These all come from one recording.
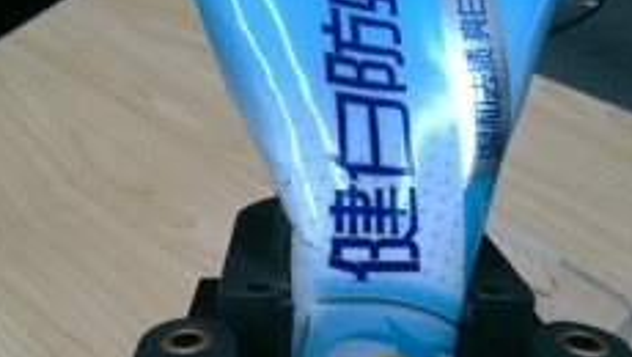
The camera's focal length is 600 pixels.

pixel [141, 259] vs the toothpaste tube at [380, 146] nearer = The toothpaste tube at [380, 146].
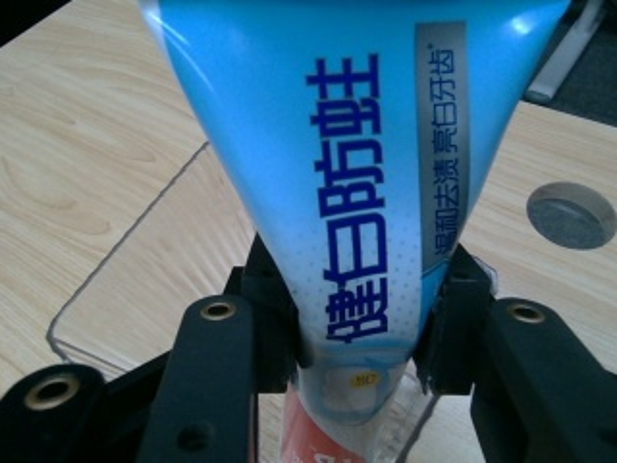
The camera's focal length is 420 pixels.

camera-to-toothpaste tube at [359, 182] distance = 64 millimetres.
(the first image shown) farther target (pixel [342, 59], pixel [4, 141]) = Pixel [4, 141].
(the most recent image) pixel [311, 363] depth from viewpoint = 81 millimetres.
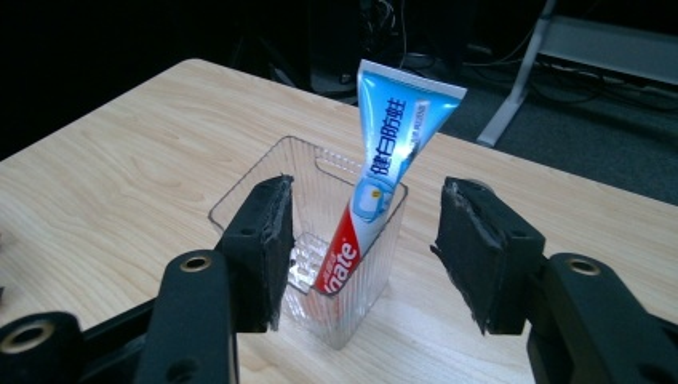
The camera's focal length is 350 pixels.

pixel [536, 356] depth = 67 millimetres.
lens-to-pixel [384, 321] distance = 286 millimetres.
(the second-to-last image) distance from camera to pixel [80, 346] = 244 millimetres.
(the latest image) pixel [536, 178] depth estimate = 386 millimetres.
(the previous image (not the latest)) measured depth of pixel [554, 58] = 1205 millimetres.
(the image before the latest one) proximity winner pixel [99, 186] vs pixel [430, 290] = Pixel [430, 290].
